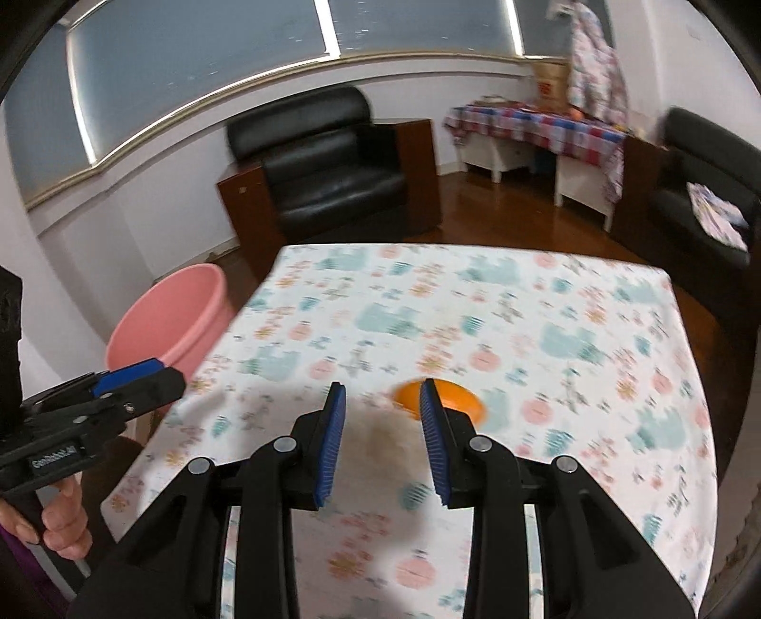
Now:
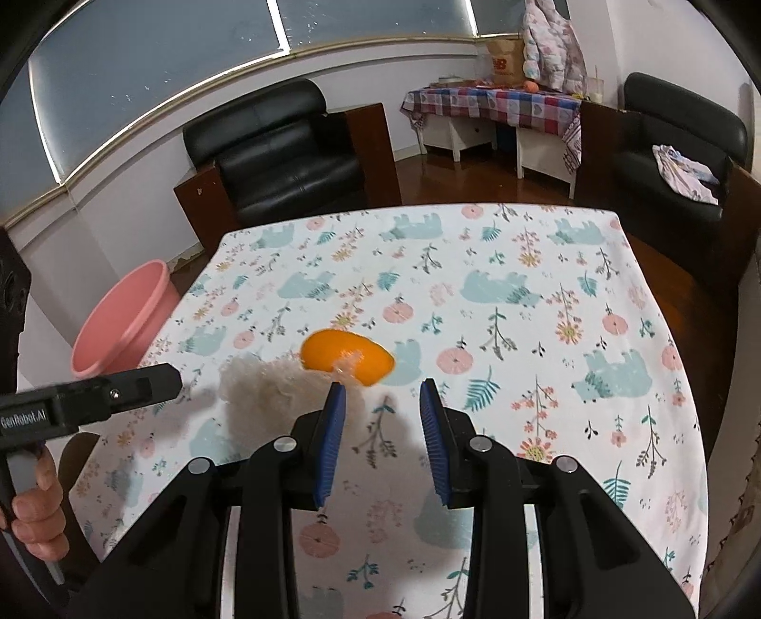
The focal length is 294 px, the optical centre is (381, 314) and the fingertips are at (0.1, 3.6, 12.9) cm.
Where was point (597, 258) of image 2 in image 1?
[650, 318]
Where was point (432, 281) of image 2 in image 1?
[513, 331]
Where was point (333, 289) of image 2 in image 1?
[416, 327]
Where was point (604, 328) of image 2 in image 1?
[653, 387]
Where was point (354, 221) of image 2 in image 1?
[431, 256]
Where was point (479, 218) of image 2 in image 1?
[551, 268]
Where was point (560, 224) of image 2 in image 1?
[621, 280]
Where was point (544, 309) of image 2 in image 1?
[607, 367]
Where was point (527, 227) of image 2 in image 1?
[592, 282]
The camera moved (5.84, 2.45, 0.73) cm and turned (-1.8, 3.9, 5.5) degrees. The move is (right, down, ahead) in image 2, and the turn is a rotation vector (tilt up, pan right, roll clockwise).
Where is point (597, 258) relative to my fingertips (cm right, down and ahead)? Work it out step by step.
Same point in image 1: (650, 318)
Lens distortion: too large to triangulate
Estimated depth: about 21.7 cm
Right of the camera: about 20.3 cm
Down from the camera: about -5.2 cm
Offset = (right, down, depth) - fingertips = (20.3, -5.2, 21.7) - (0.1, 3.6, 12.9) = (20.2, -8.8, 8.8) cm
Would closing now pinch that exact spot? no
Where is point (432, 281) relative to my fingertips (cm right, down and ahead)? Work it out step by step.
Same point in image 1: (513, 331)
Lens distortion: too large to triangulate
Estimated depth: about 24.3 cm
Right of the camera = (x - centre x) * depth / focal length = (432 - 381) * 24.3 / 294 = 4.2 cm
Down from the camera = (y - centre y) * depth / focal length = (281 - 314) * 24.3 / 294 = -2.7 cm
Offset = (right, down, depth) - fingertips = (4.2, -2.7, 24.3) - (0.1, 3.6, 12.9) = (4.1, -6.3, 11.4) cm
Would closing now pinch that exact spot? no
